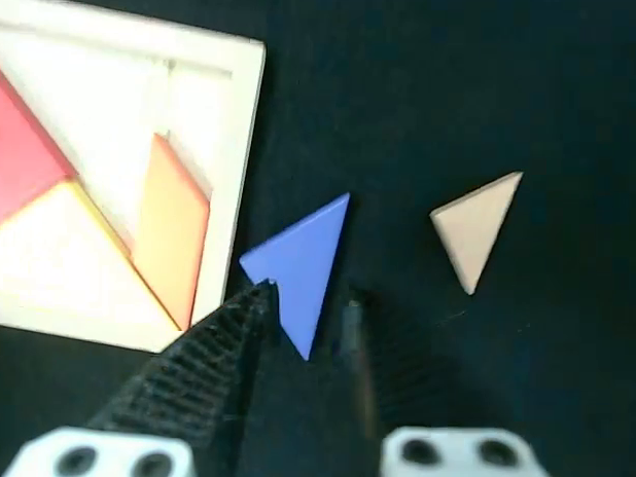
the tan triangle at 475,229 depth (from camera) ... 17.5 centimeters
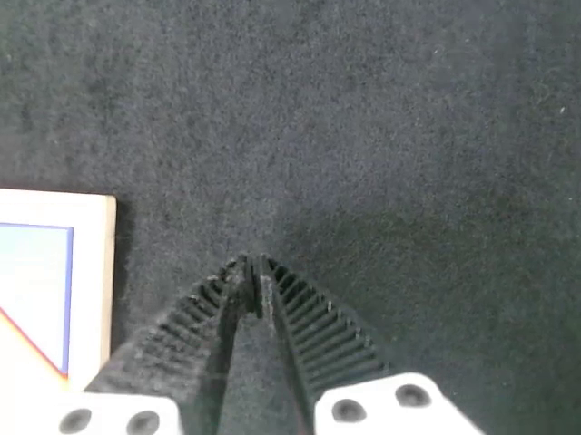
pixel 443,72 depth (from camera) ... 14.4 centimeters
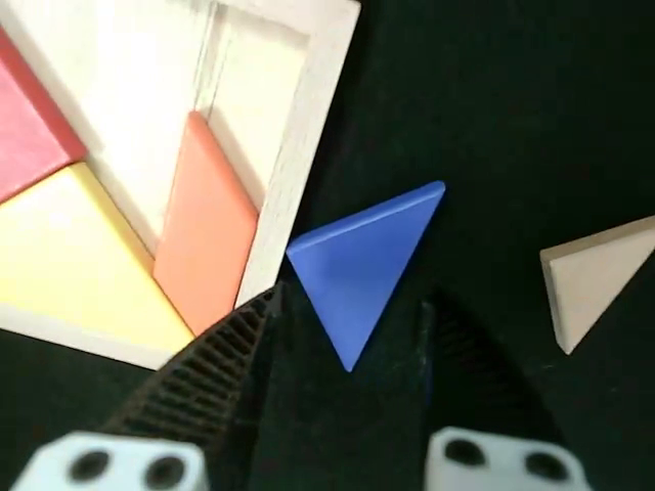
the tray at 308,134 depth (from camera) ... 12.2 centimeters
